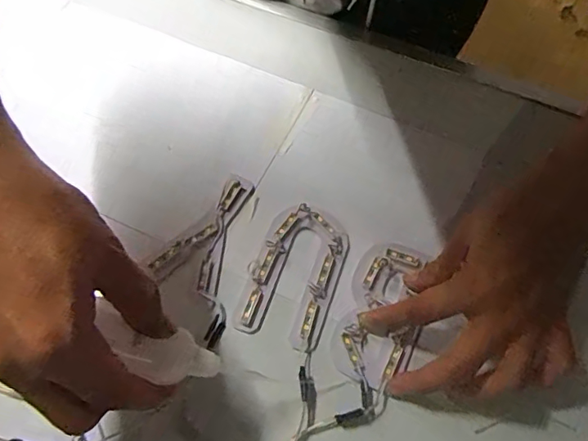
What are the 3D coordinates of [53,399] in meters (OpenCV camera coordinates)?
(-0.108, 0.080, 0.234)

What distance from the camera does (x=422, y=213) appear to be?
0.411m

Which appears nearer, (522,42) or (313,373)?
(313,373)

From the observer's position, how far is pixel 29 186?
8.90 inches

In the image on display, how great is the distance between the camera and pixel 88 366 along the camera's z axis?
0.234 metres

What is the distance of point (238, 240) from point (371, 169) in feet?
0.426

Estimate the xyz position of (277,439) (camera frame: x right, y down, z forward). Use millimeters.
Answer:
(-10, 143, 337)

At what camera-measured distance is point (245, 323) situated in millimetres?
364

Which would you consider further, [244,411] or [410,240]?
[410,240]

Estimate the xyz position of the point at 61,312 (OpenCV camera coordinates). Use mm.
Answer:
(-99, 39, 220)

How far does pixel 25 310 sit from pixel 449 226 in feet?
1.001

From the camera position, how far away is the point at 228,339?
1.193 feet

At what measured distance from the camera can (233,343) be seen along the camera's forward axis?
36.3 centimetres

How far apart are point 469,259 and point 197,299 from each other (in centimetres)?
19.4

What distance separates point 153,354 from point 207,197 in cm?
17.3

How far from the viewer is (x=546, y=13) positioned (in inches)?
33.05

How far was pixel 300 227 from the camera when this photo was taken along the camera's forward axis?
0.400m

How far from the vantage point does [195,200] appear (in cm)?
42.4

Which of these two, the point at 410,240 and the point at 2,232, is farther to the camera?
the point at 410,240

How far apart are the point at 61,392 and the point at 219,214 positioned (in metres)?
0.195

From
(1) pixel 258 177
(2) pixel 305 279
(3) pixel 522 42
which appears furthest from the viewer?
(3) pixel 522 42

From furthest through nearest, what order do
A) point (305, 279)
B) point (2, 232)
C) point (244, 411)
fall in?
1. point (305, 279)
2. point (244, 411)
3. point (2, 232)

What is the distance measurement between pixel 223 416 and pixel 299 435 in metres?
0.053
